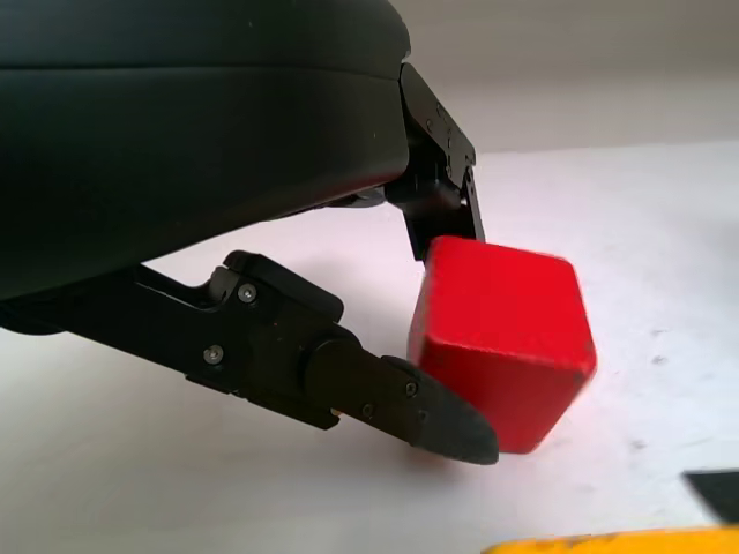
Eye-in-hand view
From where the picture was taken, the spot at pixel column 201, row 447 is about 164 mm away.
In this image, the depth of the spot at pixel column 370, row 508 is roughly 140 mm.
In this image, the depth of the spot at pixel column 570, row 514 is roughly 137 mm.
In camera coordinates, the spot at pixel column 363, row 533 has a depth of 132 mm.
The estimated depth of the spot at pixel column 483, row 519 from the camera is 136 mm.
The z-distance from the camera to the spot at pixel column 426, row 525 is 134 mm.
